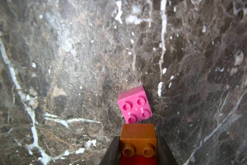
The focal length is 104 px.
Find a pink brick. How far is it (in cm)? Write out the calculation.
Pixel: (134, 106)
Edges: (120, 110), (148, 100)
Size in the image = sqrt((148 - 120)^2 + (110 - 100)^2) = 30 px
True size: about 3.1 cm
Distance = focal length * true size / size in the image = 104 * 3.1 / 30 = 10.7 cm
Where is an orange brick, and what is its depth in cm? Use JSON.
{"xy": [138, 137], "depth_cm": 8.7}
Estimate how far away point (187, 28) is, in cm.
11.5
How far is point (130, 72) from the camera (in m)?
0.125
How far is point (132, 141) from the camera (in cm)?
8.6
